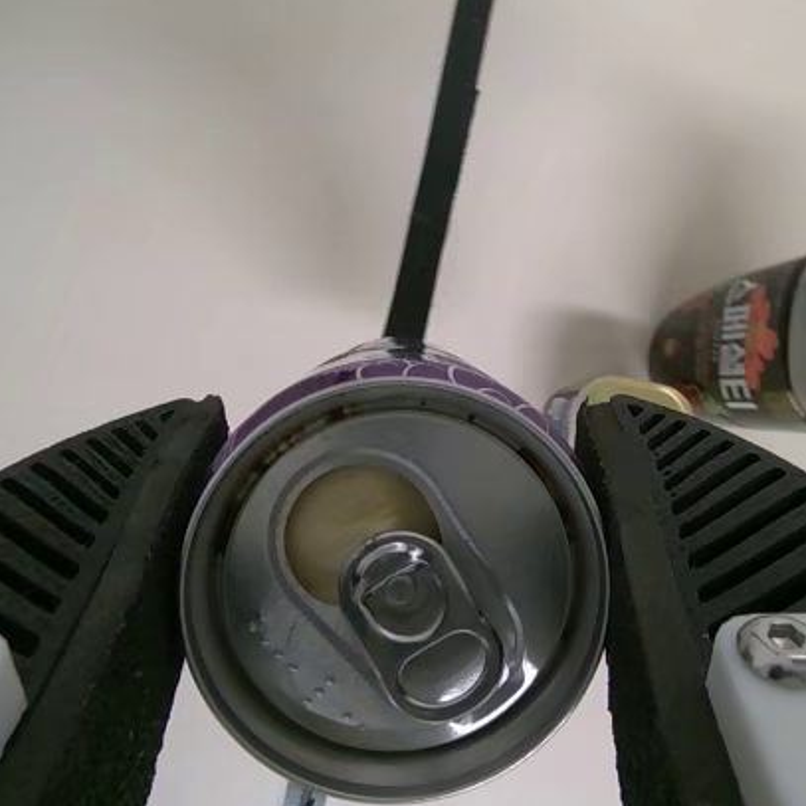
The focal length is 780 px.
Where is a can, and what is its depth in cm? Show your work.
Position in the image: (395, 573)
Edges: (222, 719), (565, 445)
Size in the image = √((565 - 222)² + (719 - 445)²) = 439 px
Physical size ≈ 5.5 cm
Distance from the camera = focal length × physical size / size in the image = 780 × 5.5 / 439 = 9.8 cm
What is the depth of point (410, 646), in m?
0.094
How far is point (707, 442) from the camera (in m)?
0.102
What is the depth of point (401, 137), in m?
0.366
